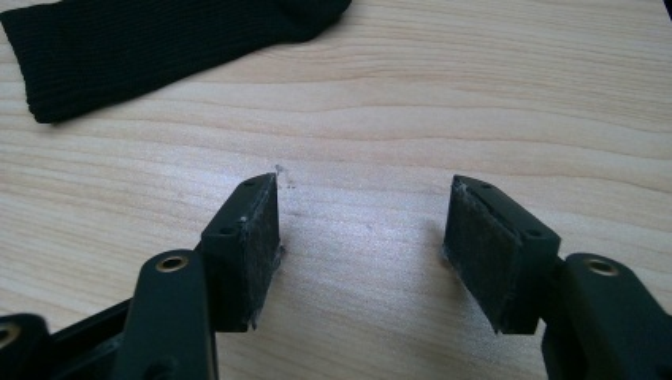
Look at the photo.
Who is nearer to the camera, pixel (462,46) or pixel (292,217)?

pixel (292,217)

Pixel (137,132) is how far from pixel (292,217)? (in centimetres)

7.0

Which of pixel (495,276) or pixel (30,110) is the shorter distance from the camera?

pixel (495,276)

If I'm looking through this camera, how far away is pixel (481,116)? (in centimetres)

13.2

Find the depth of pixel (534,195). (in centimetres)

11.5

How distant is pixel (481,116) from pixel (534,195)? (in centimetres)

3.6

